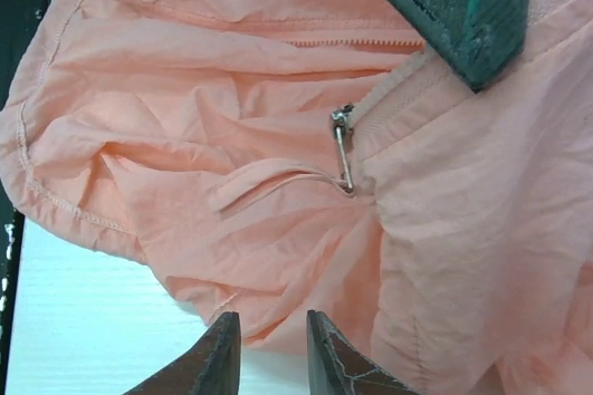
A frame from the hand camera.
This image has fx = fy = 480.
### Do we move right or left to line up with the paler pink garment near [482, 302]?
The paler pink garment near [482, 302]? right.

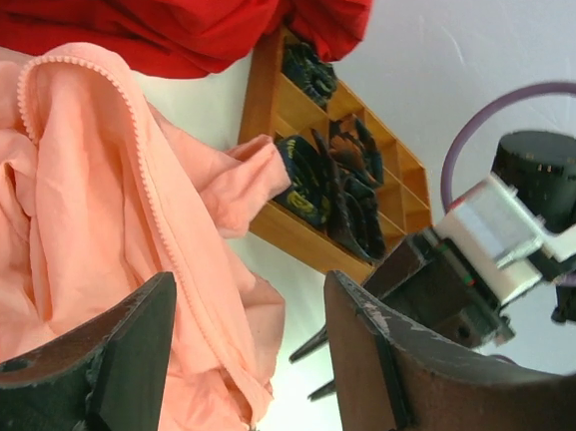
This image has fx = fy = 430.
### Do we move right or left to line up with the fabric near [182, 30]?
The fabric near [182, 30]? left.

